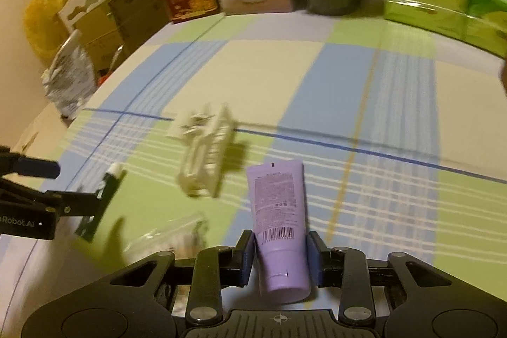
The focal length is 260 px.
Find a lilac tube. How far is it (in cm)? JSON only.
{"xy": [276, 183], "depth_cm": 16.3}
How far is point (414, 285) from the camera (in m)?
0.066
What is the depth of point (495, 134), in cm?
19.3
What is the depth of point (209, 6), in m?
0.421
